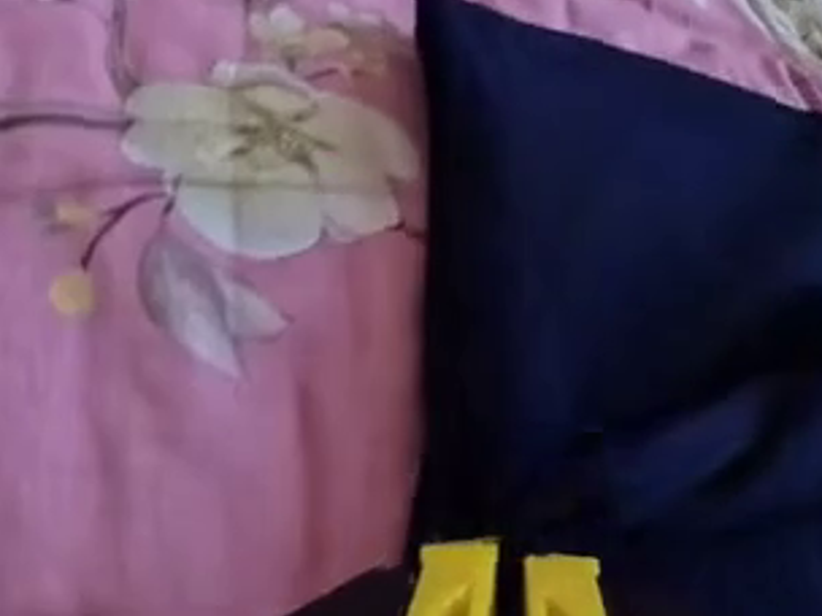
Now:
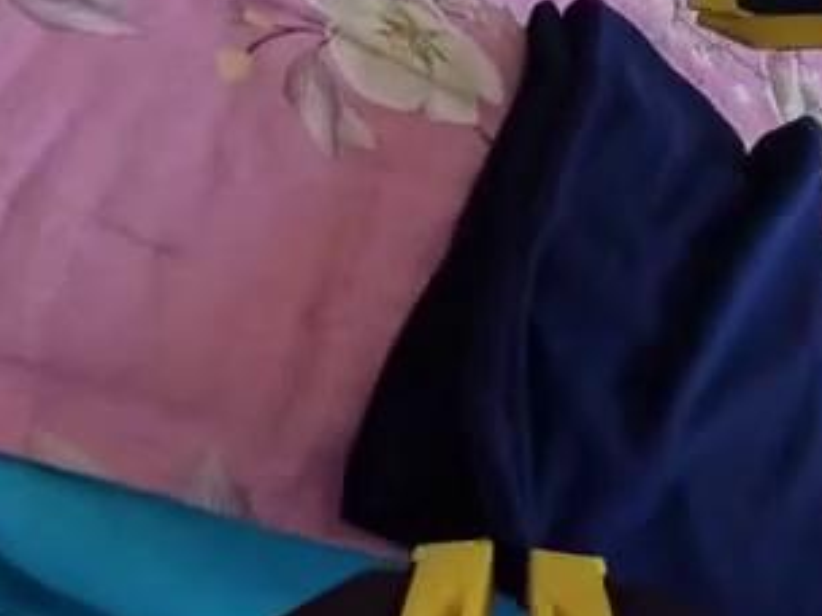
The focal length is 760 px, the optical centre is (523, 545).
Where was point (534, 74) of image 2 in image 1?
[439, 111]
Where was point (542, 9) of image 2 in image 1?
out of view
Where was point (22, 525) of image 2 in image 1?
out of view
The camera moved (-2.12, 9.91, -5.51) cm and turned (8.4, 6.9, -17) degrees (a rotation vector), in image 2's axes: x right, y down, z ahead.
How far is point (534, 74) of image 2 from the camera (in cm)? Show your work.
Match in image 1: (439, 111)
Lens distortion: too large to triangulate
Depth ≈ 31.4 cm
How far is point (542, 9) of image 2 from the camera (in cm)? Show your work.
Match in image 1: out of view, so can't triangulate
Depth ≈ 34.3 cm
